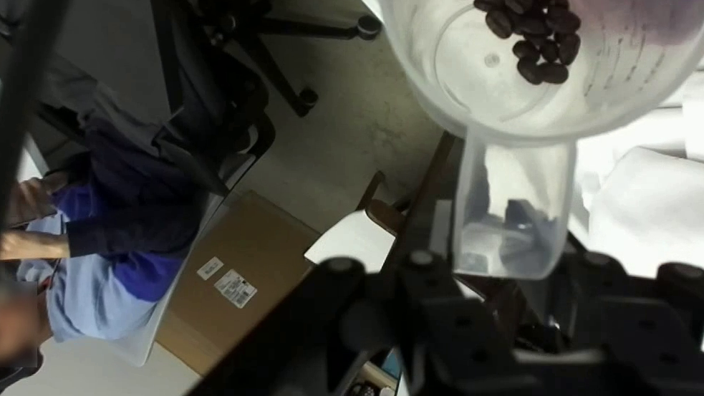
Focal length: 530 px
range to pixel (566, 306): 0.14 m
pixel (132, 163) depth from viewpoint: 1.22 m
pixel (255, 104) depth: 1.40 m
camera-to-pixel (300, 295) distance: 0.11 m
